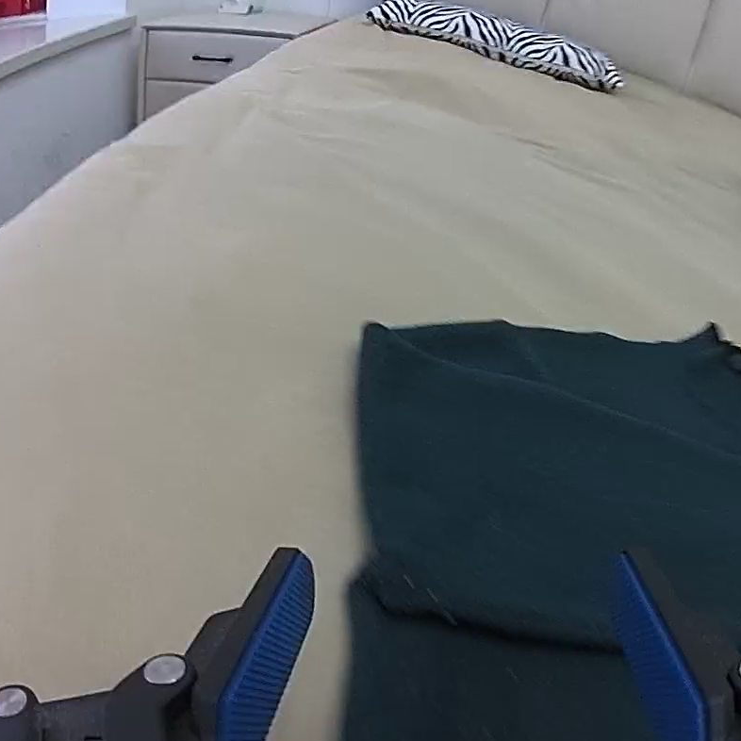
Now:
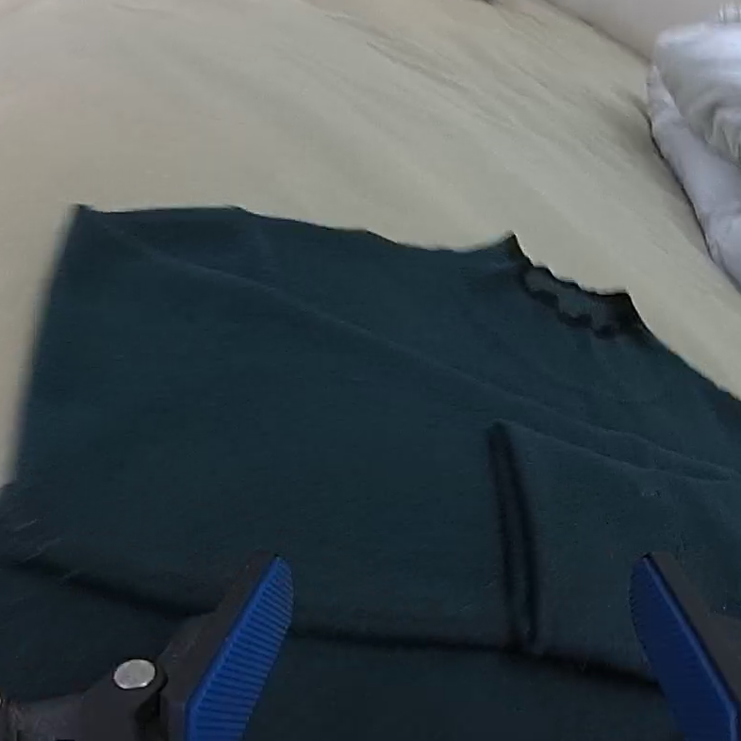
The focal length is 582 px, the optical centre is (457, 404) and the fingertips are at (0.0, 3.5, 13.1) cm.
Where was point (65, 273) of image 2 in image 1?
[375, 383]
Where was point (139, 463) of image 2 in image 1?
[485, 530]
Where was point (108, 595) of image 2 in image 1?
[484, 634]
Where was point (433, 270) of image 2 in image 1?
[659, 360]
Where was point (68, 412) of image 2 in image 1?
[414, 494]
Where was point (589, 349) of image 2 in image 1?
out of view
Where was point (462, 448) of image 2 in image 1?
[714, 503]
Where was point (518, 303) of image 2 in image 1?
[727, 381]
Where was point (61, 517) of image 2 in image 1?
[434, 576]
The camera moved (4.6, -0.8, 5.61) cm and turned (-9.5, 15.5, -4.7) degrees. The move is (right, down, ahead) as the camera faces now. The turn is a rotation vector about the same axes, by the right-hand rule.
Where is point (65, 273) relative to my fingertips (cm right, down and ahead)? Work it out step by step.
Same point in image 1: (375, 383)
Lens distortion: too large to triangulate
Depth ≈ 17.7 cm
Right of the camera ≈ -14.6 cm
Down from the camera ≈ -4.9 cm
From the fingertips = (right, down, depth) − fingertips = (-14.6, -4.9, 17.7) − (0.0, 3.5, 13.1) = (-14.6, -8.4, 4.6) cm
Between the fingers? no
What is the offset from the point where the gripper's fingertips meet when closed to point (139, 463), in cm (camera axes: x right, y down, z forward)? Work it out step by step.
Same point in image 1: (485, 530)
Lens distortion: too large to triangulate
Depth ≈ 15.5 cm
Right of the camera ≈ -9.6 cm
Down from the camera ≈ 1.7 cm
From the fingertips = (right, down, depth) − fingertips = (-9.6, 1.7, 15.5) − (0.0, 3.5, 13.1) = (-9.6, -1.8, 2.4) cm
Between the fingers? no
